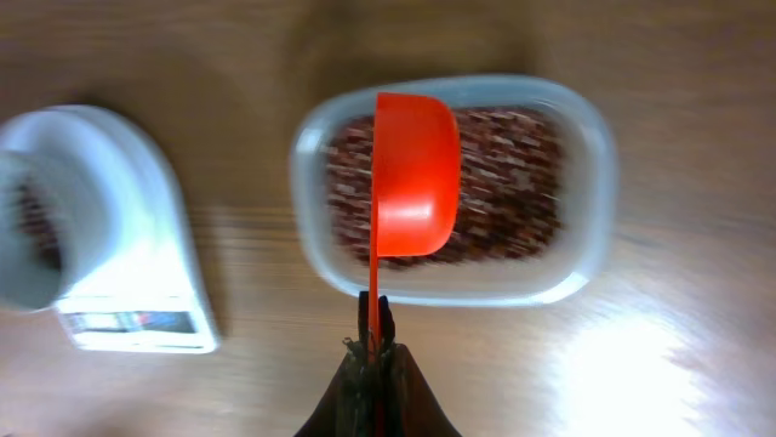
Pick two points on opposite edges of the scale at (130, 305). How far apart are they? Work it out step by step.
True span ≈ 22.2 cm
Opposite edges: (68, 105), (151, 351)
Span in pixels = √((151 − 68)² + (351 − 105)²) = 260 px
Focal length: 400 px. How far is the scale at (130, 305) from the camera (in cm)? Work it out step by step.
Depth = focal length × true span / span in pixels = 400 × 22.2 / 260 = 34.2 cm
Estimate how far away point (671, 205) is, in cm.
24.8
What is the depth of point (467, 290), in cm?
22.1
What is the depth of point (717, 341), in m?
0.264
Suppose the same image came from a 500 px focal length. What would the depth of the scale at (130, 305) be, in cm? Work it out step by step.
Depth = focal length × true span / span in pixels = 500 × 22.2 / 260 = 42.7 cm
